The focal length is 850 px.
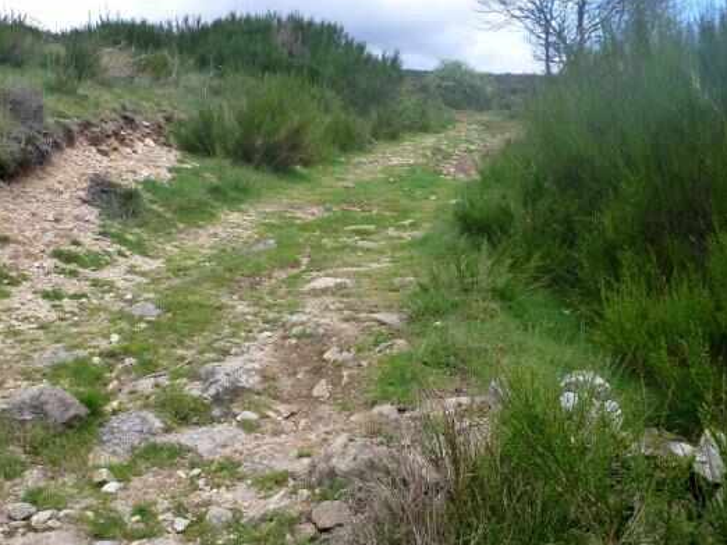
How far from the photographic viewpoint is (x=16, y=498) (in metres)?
3.07

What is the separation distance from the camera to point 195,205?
7.91 m

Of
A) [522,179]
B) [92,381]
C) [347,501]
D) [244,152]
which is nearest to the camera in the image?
[347,501]

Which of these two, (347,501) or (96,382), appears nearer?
(347,501)

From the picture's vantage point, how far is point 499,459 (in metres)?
2.32

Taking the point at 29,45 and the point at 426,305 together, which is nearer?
the point at 426,305

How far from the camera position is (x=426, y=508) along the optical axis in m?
2.31

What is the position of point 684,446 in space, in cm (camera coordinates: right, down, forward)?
(91, 49, 240)

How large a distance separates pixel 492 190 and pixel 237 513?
13.9 ft

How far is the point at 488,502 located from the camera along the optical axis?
7.41 ft

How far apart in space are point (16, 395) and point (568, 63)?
507cm

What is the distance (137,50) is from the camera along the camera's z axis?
1425 centimetres

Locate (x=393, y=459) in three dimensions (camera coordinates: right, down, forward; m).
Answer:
(0.09, 0.57, 2.60)

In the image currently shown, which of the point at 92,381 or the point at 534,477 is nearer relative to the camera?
the point at 534,477

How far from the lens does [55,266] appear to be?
5714mm

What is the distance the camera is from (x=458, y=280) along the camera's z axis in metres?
4.98

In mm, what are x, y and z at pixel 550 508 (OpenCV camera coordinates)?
(477, 600, 2164)

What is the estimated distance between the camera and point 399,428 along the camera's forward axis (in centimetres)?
300

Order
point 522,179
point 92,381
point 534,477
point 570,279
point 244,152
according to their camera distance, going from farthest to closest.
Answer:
point 244,152 > point 522,179 > point 570,279 > point 92,381 > point 534,477

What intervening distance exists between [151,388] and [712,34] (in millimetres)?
3521

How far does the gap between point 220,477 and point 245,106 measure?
7834mm

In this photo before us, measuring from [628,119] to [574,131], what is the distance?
0.64 metres

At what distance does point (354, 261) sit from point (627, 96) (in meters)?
2.23
